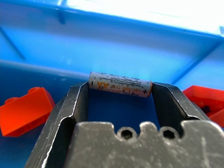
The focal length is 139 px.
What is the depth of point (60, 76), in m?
0.112
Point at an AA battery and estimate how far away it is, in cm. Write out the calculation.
Position in the image: (120, 88)
Edge pixels: (88, 79), (151, 89)
Size in the image = sqrt((151 - 88)^2 + (89 - 79)^2) = 64 px
True size ≈ 4.6 cm
Distance = focal length * true size / size in the image = 139 * 4.6 / 64 = 10.0 cm
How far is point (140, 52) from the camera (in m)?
0.086
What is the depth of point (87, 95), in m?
0.098
